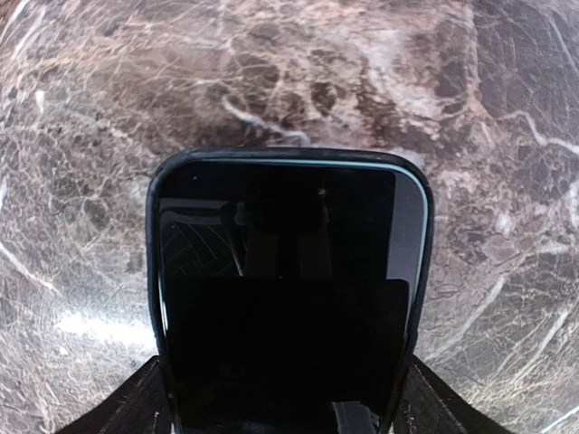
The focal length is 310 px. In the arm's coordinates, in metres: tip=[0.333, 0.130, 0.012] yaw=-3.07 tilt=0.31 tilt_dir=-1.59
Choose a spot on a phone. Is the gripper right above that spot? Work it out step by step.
Phone: pixel (288, 255)
Spot straight below the gripper: (282, 375)
Gap right in the picture ≈ 0.002 m
Gap up in the picture ≈ 0.042 m
Picture right, in the arm's axes = (cos(yaw), sin(yaw)) = (cos(-3.07), sin(-3.07)) = (-0.997, -0.072)
Picture up, in the arm's axes = (-sin(yaw), cos(yaw)) = (0.072, -0.997)
Move = gap right × picture right + gap up × picture up = 0.002 × (-0.997, -0.072) + 0.042 × (0.072, -0.997) = (0.001, -0.042) m
Goal = tip + move = (0.333, 0.130) + (0.001, -0.042) = (0.334, 0.088) m
Length of the move = √(0.001² + (-0.042)²) = 0.042 m
Lined up (within 0.02 m)? 0.042 ≥ 0.02, so no
